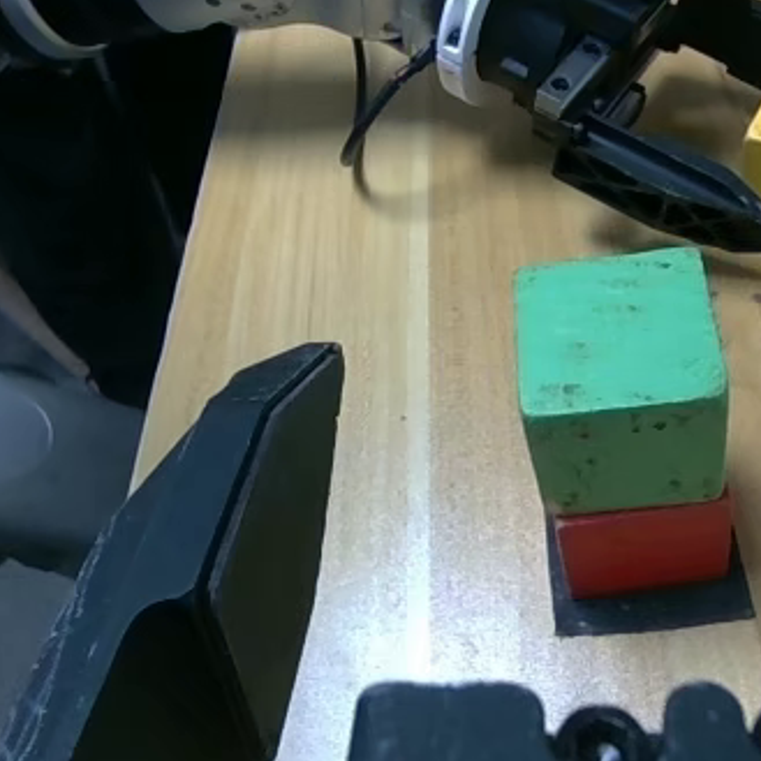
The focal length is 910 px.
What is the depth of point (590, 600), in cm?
22.7
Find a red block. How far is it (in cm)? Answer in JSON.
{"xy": [627, 549], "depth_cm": 21.0}
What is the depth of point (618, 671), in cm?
21.4
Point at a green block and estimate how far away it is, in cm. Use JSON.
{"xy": [623, 375], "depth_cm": 17.2}
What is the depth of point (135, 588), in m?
0.080
